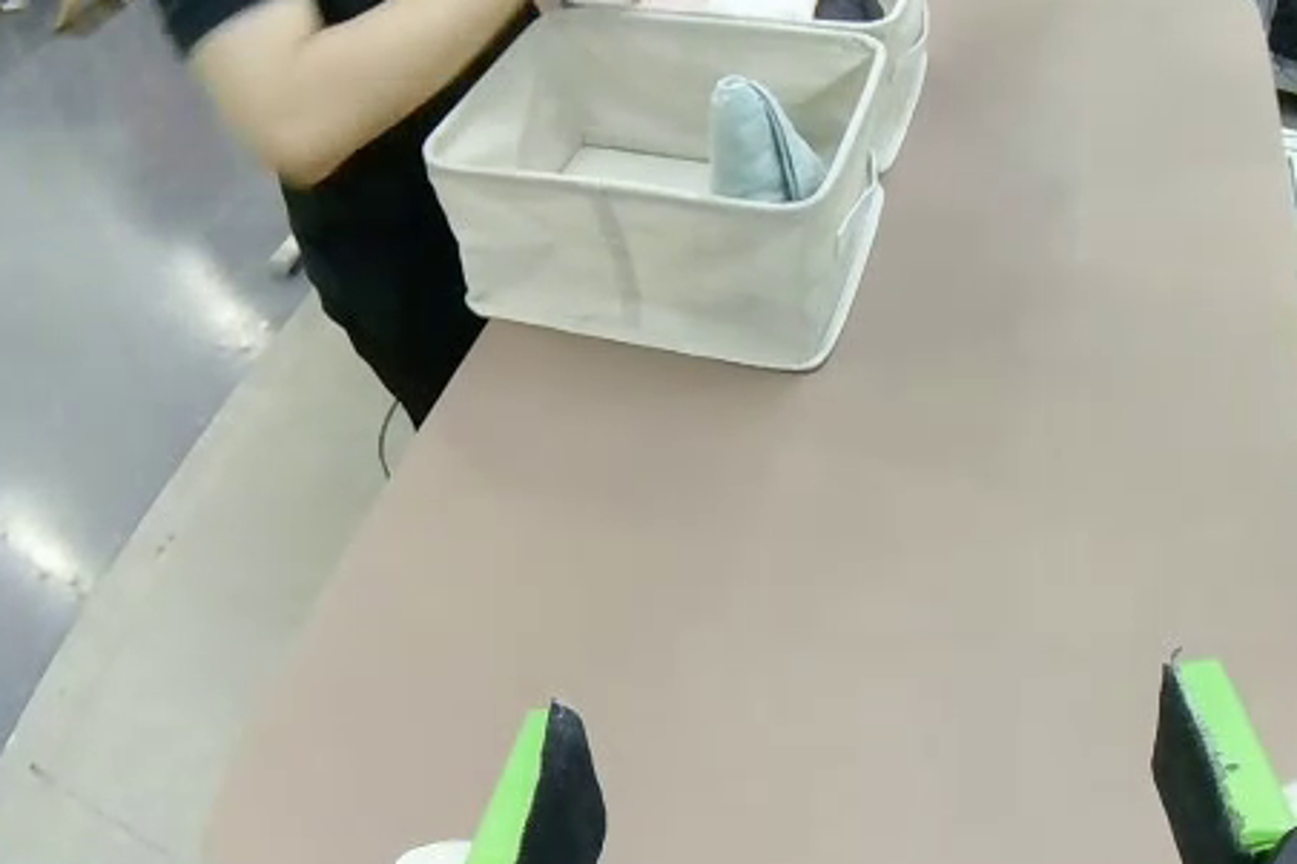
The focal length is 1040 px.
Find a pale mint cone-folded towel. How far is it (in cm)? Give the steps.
Position in the image: (761, 142)
Edge pixels: (769, 93), (769, 202)
Apparent span = 202 - 93 = 109 px
Actual span ≈ 6.7 cm
Distance = focal length * actual span / apparent span = 1040 * 6.7 / 109 = 63.9 cm
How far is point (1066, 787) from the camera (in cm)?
51.5
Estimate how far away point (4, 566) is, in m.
1.645
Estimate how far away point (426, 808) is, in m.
0.516
